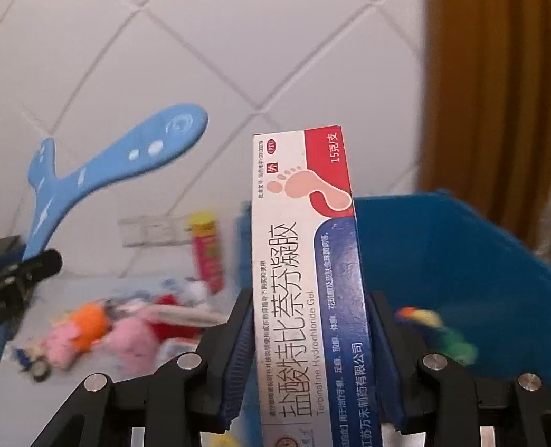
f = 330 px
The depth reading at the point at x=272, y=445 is 8 cm.
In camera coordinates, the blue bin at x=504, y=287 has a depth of 40 cm.
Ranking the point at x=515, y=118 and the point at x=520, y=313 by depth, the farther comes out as the point at x=515, y=118.
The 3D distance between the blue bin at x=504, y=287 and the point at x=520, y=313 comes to 5 cm.
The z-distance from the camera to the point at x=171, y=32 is 67 cm.
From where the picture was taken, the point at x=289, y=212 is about 12 cm away.
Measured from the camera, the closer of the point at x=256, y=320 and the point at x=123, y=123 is the point at x=256, y=320.
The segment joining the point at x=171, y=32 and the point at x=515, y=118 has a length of 93 cm.
